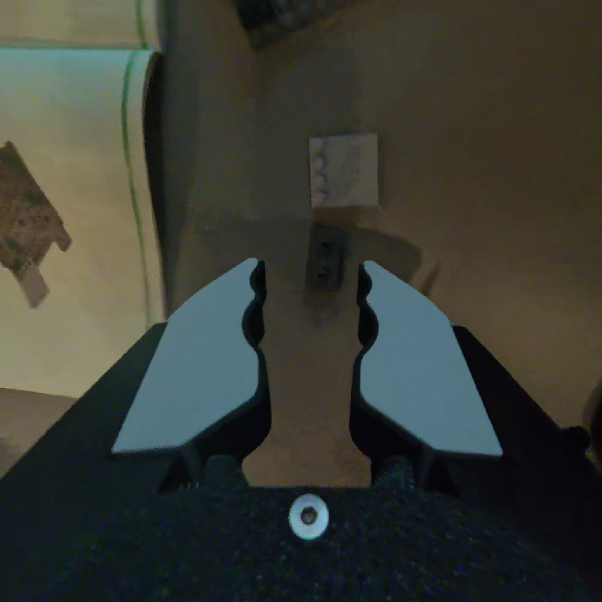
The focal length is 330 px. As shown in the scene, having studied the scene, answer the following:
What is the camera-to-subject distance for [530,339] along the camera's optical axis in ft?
0.541

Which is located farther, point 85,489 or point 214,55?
point 214,55

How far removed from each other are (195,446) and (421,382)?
49 mm

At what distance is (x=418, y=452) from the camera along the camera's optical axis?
64mm

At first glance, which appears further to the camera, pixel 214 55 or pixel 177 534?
pixel 214 55

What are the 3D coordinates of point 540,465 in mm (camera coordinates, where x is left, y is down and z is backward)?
(-44, 30, -60)

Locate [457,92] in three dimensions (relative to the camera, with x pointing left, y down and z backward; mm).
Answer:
(-72, -95, -144)

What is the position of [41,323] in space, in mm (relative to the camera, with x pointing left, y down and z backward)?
(151, 12, -203)

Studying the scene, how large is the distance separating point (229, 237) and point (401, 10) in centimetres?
13.1

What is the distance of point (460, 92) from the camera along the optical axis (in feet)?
0.474

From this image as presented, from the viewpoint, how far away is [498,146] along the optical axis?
14.7 centimetres

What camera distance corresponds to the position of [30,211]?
176 millimetres

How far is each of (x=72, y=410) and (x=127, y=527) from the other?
0.105 feet

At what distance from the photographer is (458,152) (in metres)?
0.150

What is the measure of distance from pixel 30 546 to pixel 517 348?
0.190 metres

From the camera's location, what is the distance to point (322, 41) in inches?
5.83

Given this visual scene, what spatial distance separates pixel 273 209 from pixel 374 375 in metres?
0.117

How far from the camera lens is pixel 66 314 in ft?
0.653

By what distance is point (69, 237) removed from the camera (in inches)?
7.10

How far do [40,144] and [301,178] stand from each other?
124mm
